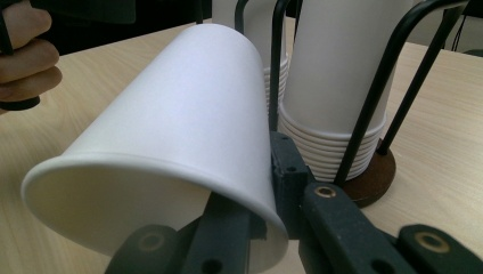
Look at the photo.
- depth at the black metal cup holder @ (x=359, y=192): 6.9in.
